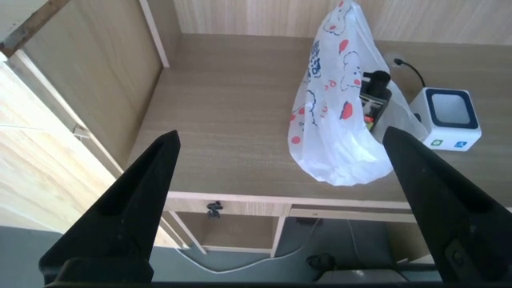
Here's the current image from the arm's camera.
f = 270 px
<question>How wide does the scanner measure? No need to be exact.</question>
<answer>It measures about 10 cm.</answer>
